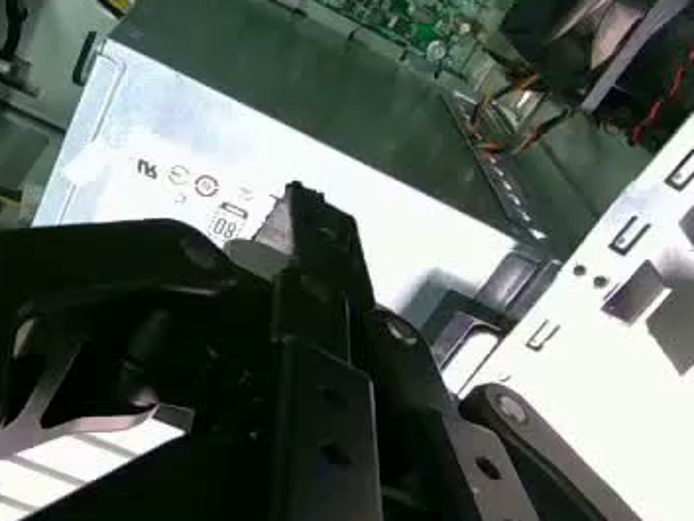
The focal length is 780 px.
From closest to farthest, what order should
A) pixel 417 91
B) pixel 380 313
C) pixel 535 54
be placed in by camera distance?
pixel 380 313
pixel 535 54
pixel 417 91

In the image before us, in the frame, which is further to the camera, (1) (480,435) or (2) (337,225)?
(2) (337,225)

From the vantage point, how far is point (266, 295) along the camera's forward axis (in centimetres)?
12.2

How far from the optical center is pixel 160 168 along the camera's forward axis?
0.706 ft

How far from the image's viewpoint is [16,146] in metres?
0.329

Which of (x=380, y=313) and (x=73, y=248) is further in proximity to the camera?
(x=380, y=313)

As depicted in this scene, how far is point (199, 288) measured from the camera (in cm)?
11.3

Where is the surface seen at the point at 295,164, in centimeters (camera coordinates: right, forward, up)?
(-1.5, 21.8, 2.7)

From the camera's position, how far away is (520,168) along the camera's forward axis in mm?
296

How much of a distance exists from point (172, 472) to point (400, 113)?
0.738ft

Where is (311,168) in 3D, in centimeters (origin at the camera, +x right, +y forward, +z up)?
(-1.0, 21.9, 2.6)

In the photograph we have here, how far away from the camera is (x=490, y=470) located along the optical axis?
99 mm

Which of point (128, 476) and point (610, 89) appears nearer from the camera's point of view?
point (128, 476)

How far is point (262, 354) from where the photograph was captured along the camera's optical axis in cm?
10.9

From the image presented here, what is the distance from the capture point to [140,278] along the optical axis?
10.4cm

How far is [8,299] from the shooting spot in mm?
87

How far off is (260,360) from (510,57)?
9.56 inches

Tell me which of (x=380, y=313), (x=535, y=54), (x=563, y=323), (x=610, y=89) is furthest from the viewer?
(x=535, y=54)

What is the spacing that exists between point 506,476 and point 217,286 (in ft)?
0.161

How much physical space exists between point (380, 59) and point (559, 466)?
0.863 feet

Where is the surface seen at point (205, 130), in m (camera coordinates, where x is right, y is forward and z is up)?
(-0.039, 0.211, 0.035)

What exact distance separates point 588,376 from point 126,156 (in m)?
0.334

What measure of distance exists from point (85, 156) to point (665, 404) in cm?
38.8
